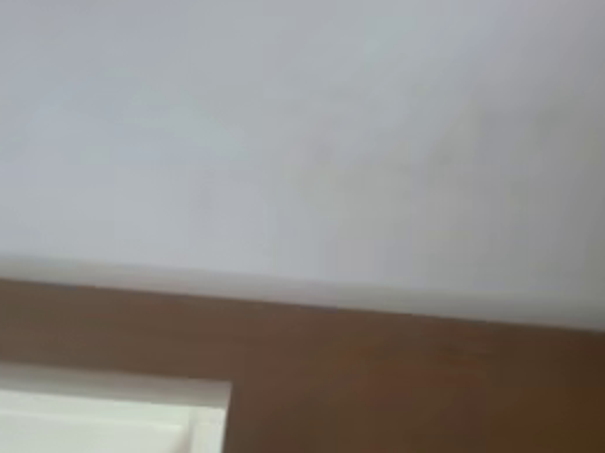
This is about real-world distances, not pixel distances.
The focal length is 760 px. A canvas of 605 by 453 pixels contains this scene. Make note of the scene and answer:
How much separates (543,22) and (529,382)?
28.6 cm

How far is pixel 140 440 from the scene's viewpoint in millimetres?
440

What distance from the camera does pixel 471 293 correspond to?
2.306ft

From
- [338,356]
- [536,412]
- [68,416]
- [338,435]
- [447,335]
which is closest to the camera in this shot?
[68,416]

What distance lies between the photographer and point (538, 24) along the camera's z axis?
611mm

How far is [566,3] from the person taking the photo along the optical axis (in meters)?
0.605

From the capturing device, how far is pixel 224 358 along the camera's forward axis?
0.608 meters

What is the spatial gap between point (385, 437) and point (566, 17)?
352mm

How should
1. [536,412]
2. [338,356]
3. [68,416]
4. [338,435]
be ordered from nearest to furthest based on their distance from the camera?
[68,416]
[338,435]
[536,412]
[338,356]

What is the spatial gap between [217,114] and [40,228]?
0.195 m

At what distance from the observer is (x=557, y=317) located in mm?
709

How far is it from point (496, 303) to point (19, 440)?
1.453 feet

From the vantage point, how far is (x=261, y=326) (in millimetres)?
663

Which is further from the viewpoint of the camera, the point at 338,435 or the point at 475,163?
the point at 475,163

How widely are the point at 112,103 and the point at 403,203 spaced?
26.3cm

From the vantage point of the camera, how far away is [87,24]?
0.609m

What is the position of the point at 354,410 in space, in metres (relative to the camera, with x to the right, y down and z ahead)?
(0.038, 0.138, 0.559)

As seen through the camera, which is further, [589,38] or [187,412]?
[589,38]

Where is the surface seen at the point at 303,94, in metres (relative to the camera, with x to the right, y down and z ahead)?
(0.000, -0.108, 0.633)

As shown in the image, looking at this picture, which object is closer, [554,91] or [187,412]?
[187,412]

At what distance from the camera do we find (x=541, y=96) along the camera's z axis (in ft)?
2.077

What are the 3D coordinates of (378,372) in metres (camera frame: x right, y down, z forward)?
(0.060, 0.120, 0.611)

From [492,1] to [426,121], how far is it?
104 millimetres
